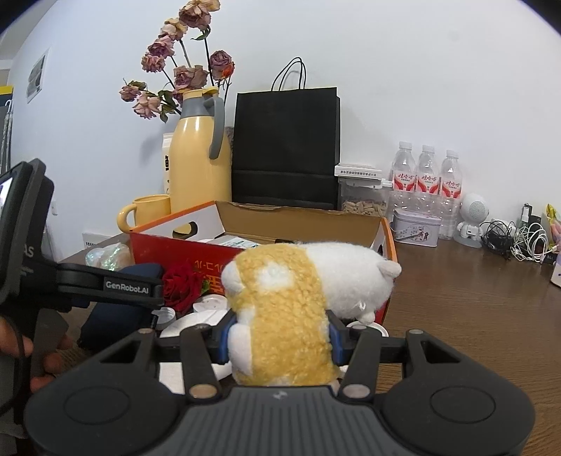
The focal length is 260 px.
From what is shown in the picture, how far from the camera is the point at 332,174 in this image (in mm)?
544

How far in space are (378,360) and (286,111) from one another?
0.59 metres

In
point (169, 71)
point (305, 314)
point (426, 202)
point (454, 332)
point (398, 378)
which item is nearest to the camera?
point (305, 314)

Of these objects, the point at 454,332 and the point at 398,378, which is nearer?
the point at 398,378

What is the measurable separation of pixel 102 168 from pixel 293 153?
889mm

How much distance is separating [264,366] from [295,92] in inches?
23.14

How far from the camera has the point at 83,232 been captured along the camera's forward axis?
108.0 centimetres

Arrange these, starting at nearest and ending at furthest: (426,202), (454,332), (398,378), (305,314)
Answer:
(305,314)
(398,378)
(454,332)
(426,202)

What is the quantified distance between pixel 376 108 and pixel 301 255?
23.91 inches

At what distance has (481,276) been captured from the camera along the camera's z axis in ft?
1.20

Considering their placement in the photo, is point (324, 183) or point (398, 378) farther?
point (324, 183)

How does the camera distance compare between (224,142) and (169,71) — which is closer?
(224,142)

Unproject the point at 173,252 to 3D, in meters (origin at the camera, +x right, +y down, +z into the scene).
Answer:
(-0.127, 0.000, 0.290)

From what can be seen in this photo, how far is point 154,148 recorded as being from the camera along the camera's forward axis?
0.79 m

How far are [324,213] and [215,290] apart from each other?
0.24 metres

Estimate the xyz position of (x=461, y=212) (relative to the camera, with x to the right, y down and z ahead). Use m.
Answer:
(0.457, -0.102, 0.539)

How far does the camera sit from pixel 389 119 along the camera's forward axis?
1.844ft

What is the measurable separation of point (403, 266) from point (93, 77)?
1.42m

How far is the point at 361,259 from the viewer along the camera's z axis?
15.1 cm

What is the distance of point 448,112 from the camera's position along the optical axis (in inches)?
19.66

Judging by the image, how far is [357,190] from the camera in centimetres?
53.1

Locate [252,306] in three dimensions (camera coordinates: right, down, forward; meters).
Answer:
(-0.013, 0.024, 0.117)

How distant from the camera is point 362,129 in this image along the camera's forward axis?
1.948ft
